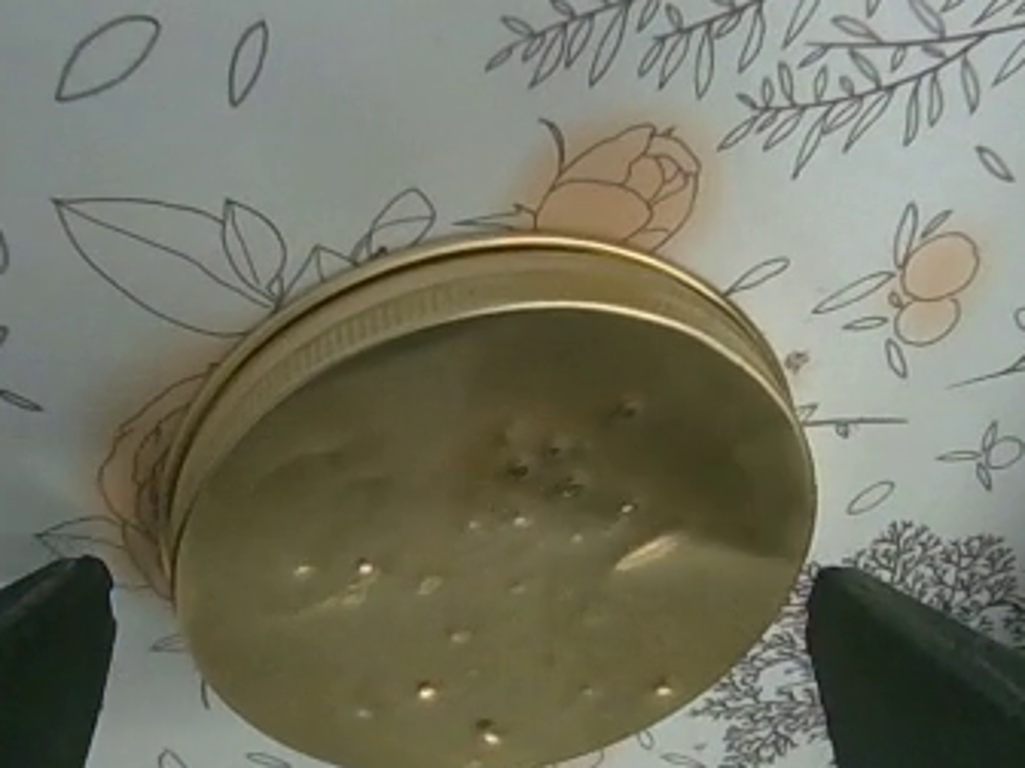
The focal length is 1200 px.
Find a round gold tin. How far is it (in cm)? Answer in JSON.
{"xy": [489, 504], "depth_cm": 14.1}
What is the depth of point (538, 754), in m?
0.17
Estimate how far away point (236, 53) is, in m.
0.12
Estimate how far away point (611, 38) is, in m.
0.12
